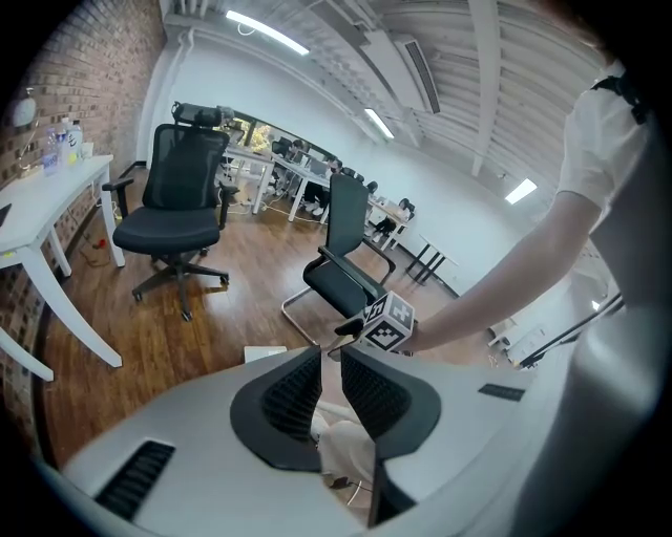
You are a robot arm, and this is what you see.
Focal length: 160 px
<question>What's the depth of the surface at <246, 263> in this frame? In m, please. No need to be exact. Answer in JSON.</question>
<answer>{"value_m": 1.30}</answer>
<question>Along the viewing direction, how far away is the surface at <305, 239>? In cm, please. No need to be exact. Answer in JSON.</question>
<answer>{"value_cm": 215}</answer>
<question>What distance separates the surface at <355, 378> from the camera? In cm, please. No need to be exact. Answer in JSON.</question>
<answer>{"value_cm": 8}</answer>
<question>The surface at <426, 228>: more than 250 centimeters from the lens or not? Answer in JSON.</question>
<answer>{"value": true}</answer>
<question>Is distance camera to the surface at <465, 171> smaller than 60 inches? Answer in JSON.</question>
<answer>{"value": false}</answer>
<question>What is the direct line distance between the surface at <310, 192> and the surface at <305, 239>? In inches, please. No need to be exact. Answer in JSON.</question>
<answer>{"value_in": 59}</answer>
